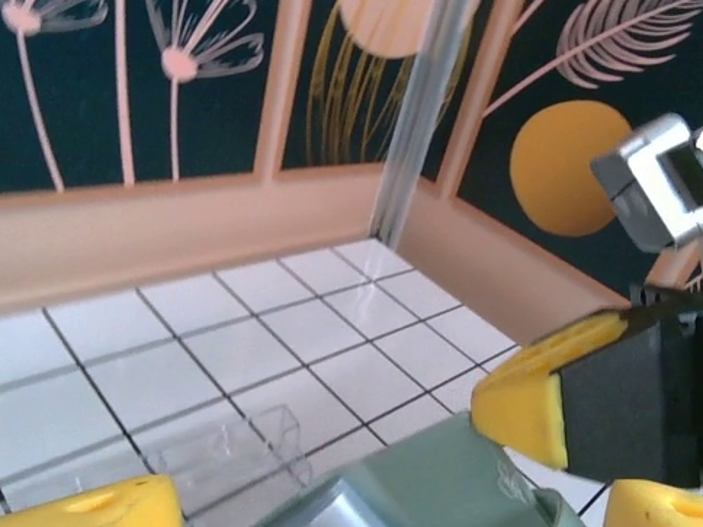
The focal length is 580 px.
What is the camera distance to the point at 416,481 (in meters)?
0.22

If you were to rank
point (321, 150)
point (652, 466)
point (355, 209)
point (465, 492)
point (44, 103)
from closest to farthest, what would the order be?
point (652, 466) < point (465, 492) < point (44, 103) < point (321, 150) < point (355, 209)

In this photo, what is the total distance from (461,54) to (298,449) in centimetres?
60.8

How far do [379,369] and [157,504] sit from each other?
0.58 meters

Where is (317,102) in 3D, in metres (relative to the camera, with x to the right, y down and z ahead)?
(-0.044, -0.213, 0.780)

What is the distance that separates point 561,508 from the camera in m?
0.20

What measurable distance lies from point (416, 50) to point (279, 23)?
0.24 meters

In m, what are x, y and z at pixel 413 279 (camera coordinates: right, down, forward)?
(0.094, 0.025, 0.861)

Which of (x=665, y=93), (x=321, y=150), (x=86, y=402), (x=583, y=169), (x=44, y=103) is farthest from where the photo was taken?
(x=321, y=150)

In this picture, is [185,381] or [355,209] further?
[355,209]

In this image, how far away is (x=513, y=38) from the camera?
30.77 inches

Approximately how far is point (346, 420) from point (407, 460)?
0.37 meters

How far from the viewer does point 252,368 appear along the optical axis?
613 millimetres

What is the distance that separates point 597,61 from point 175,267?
1.929 ft

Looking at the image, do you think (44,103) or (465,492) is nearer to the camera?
(465,492)

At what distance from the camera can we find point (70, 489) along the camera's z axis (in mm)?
447

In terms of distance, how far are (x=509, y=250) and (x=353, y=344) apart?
0.30 m

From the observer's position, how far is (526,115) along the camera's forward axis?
0.79m

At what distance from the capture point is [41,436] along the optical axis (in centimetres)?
48.4

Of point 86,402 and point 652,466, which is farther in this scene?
point 86,402

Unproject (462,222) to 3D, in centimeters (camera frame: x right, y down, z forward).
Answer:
(17.4, -6.3, 89.5)

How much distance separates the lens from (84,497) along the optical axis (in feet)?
0.27

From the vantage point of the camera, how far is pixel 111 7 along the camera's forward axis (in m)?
0.56
